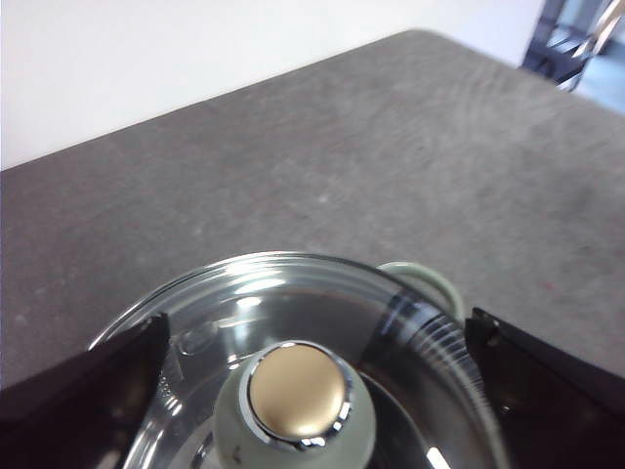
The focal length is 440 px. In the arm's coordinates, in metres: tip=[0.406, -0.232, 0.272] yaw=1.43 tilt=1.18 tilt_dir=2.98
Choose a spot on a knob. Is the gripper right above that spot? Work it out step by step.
Knob: pixel (298, 396)
Where the gripper would land: (312, 415)
Error right in the picture ≈ -0.006 m
Error up in the picture ≈ 0.007 m
Picture right, in the arm's axes = (cos(yaw), sin(yaw)) = (cos(1.43), sin(1.43)) = (0.140, 0.990)
Picture up, in the arm's axes = (-sin(yaw), cos(yaw)) = (-0.990, 0.140)
Move = error right × picture right + error up × picture up = -0.006 × (0.140, 0.990) + 0.007 × (-0.990, 0.140) = (-0.008, -0.005) m
Target = tip + move = (0.406, -0.232) + (-0.008, -0.005) = (0.398, -0.237) m
Distance to move = √((-0.008)² + (-0.005)²) = 0.009 m
Lined up (within 0.02 m)? 0.009 < 0.02, so yes
